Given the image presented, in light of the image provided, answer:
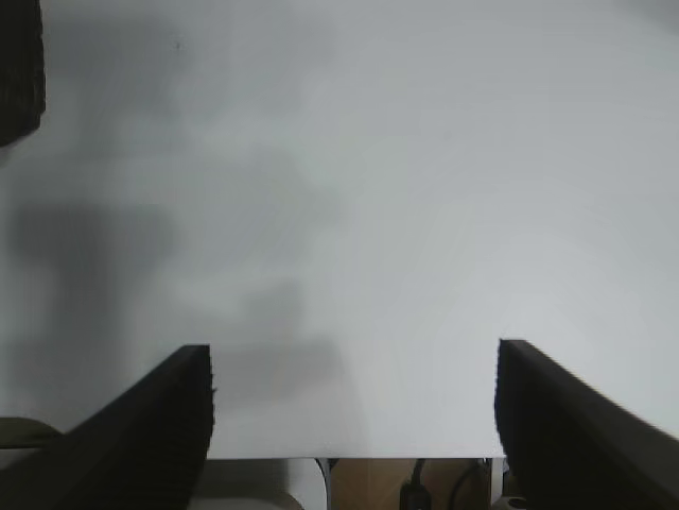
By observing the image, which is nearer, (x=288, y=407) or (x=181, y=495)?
(x=181, y=495)

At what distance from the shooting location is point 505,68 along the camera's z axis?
323 millimetres

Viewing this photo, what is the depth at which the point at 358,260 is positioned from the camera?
298 mm

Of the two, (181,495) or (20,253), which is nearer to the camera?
(181,495)

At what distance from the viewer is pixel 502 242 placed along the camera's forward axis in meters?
0.301

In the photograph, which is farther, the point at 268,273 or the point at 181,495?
the point at 268,273

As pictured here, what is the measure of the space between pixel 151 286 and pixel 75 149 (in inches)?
3.67

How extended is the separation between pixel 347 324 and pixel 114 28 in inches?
8.92

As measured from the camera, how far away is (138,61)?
327 mm

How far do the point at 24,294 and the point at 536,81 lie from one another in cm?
31.1

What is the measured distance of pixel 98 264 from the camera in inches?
11.82

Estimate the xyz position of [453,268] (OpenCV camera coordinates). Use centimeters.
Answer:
(6.0, 1.4, 29.7)

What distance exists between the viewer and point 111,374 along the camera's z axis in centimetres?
28.7

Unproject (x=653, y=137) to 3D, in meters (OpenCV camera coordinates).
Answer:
(0.177, -0.060, 0.314)

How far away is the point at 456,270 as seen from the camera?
0.296m

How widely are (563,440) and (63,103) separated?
32.7 cm

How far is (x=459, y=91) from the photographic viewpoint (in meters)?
0.320
